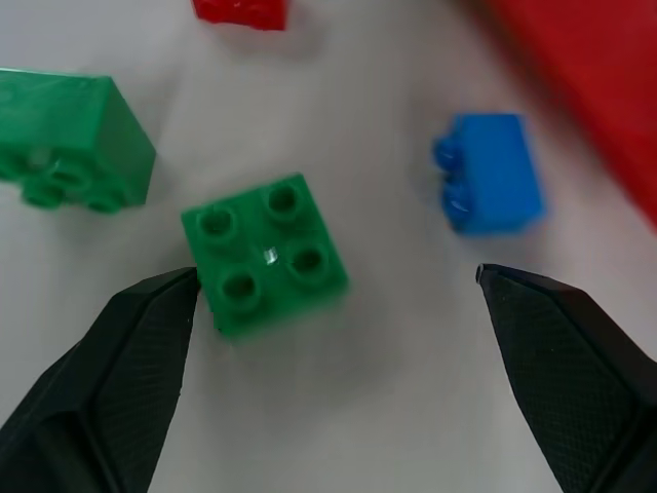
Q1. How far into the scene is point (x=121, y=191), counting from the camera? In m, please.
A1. 0.115

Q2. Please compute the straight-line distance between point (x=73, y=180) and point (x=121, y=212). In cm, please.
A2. 2.2

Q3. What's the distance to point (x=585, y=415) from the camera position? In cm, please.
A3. 6.4

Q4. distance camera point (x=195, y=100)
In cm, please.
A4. 14.3

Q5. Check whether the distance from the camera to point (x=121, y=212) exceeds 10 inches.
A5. No.

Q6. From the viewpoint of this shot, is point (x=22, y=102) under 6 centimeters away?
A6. No.

